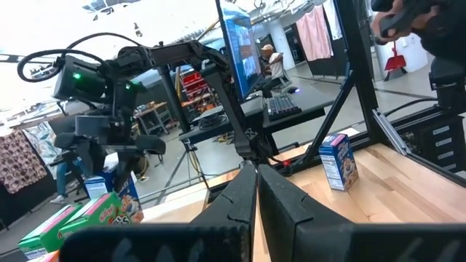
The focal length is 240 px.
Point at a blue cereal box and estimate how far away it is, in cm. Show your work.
Pixel: (336, 151)
Endpoints: (330, 134), (346, 190)
Size in the image = sqrt((346 - 330)^2 + (190 - 134)^2) = 58 px
True size: about 13.8 cm
Distance = focal length * true size / size in the image = 240 * 13.8 / 58 = 57.1 cm
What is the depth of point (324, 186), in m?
0.618
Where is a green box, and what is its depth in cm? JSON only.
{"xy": [42, 241], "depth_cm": 29.8}
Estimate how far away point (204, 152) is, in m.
4.143
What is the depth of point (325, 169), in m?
0.580
